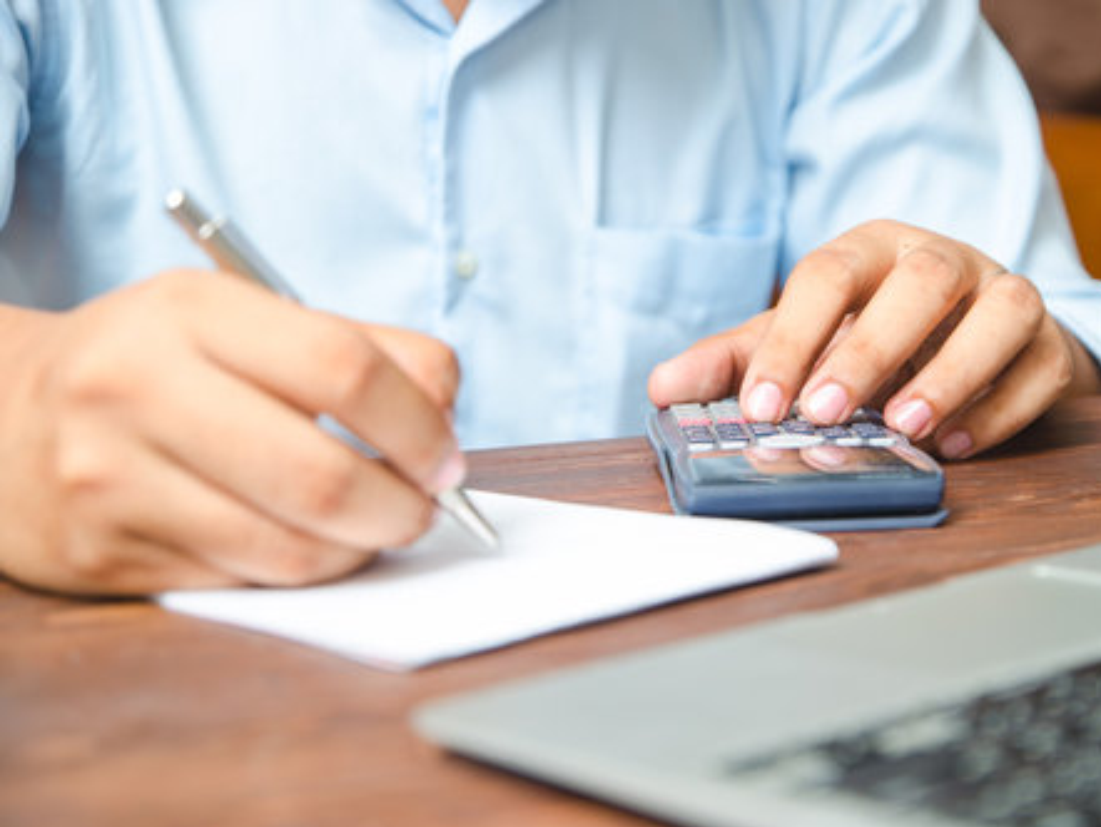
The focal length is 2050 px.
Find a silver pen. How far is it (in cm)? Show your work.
Location: (267, 277)
Endpoints: (175, 190), (496, 546)
Span in pixels = sqrt((496 - 175)^2 + (546 - 190)^2) = 479 px
Physical span ≈ 13.8 cm
Distance = focal length * physical span / span in pixels = 2050 * 13.8 / 479 = 59.1 cm
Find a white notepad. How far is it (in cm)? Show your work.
Location: (514, 579)
Endpoints: (170, 609), (828, 539)
Span in pixels = sqrt((828 - 170)^2 + (609 - 539)^2) = 662 px
Physical span ≈ 17.7 cm
Distance = focal length * physical span / span in pixels = 2050 * 17.7 / 662 = 54.8 cm
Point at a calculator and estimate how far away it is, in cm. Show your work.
Location: (795, 469)
Endpoints: (651, 444), (942, 491)
Span in pixels = sqrt((942 - 651)^2 + (491 - 444)^2) = 295 px
Physical span ≈ 9.0 cm
Distance = focal length * physical span / span in pixels = 2050 * 9.0 / 295 = 62.5 cm
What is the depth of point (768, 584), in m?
0.560
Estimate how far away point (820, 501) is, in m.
0.616
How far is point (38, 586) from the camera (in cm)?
56.3
